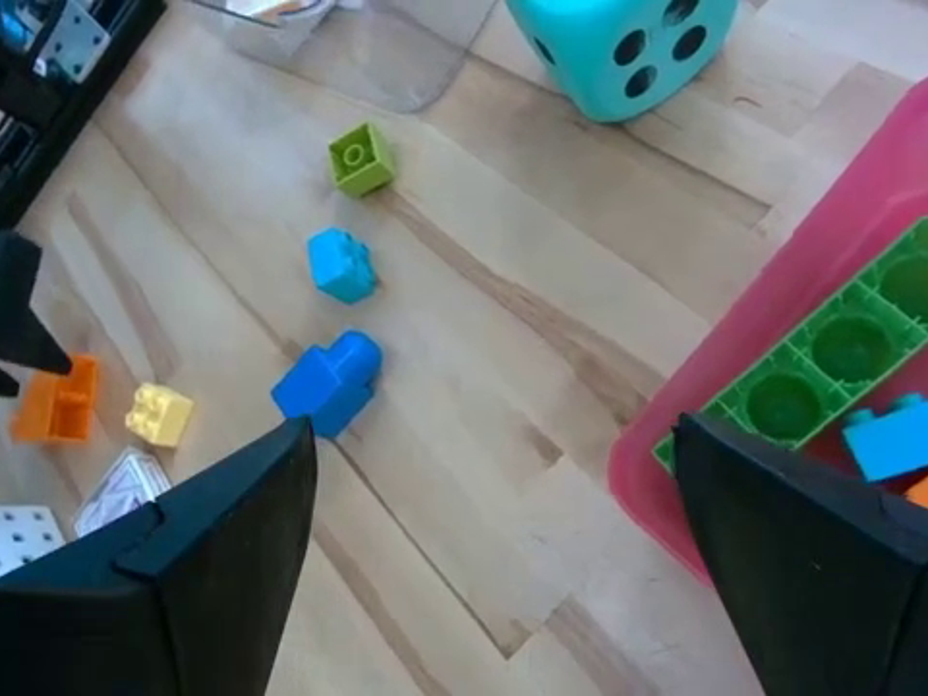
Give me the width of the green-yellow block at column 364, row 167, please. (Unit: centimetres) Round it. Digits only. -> 4
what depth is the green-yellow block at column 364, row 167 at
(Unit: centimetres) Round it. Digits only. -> 36
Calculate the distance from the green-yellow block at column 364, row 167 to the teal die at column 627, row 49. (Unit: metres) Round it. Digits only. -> 0.16
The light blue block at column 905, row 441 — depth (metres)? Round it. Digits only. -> 0.21
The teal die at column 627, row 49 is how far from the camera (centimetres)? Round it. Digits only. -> 27
